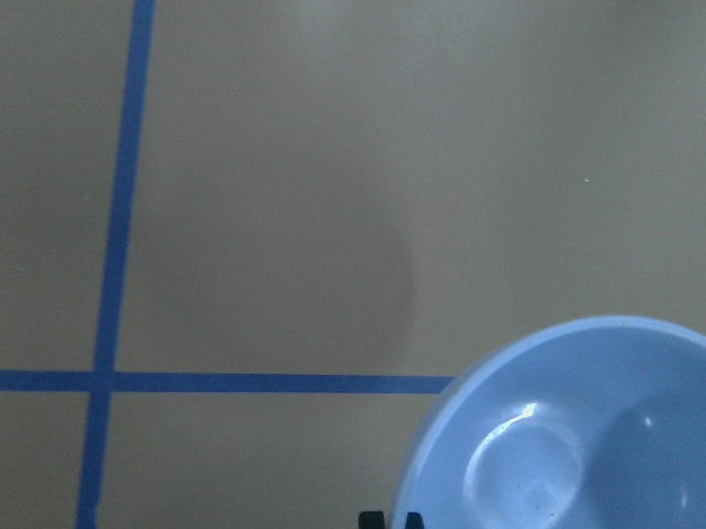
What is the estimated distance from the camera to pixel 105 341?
0.801 ft

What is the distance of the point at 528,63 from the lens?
0.994ft

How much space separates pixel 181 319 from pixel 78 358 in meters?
0.049

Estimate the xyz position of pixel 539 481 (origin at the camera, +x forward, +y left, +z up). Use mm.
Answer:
(201, -73, -84)

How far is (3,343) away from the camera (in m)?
0.234

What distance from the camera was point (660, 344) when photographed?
192 mm

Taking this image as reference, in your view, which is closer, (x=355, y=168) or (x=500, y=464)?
(x=500, y=464)

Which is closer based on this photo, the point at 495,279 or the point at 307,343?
the point at 307,343

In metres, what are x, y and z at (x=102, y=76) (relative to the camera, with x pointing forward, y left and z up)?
(0.245, 0.120, 0.091)

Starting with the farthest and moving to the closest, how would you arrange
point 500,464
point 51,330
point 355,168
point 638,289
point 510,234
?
point 638,289, point 510,234, point 355,168, point 51,330, point 500,464

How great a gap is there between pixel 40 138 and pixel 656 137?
352 mm

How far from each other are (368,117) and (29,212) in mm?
173

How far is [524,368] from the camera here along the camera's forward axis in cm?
19.2

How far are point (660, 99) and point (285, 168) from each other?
0.247 metres

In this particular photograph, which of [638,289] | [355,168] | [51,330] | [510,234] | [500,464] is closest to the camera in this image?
[500,464]

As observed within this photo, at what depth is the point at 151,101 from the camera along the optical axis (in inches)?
9.87

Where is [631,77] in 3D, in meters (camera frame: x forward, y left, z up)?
(0.322, -0.176, 0.119)

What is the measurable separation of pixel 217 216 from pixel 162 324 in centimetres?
6.0

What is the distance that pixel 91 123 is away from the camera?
244 mm

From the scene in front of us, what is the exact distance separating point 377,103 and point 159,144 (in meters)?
0.116

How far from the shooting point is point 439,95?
288 mm

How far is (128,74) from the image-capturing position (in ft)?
0.815

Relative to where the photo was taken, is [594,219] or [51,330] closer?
[51,330]
